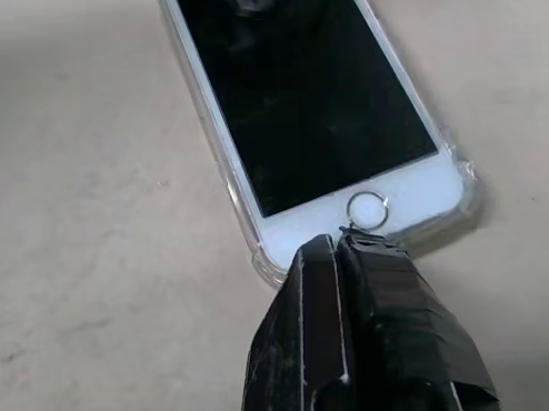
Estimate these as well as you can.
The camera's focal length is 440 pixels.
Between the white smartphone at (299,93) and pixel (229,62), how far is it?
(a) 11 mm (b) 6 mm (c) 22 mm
c
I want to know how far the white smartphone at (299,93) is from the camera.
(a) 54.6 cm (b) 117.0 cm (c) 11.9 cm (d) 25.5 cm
c
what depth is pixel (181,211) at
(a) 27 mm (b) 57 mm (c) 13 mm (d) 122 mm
d
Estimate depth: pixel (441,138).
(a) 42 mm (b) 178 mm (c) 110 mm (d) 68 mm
c
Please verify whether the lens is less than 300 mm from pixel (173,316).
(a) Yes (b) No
a
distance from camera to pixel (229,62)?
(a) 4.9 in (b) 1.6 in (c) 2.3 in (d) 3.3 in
a
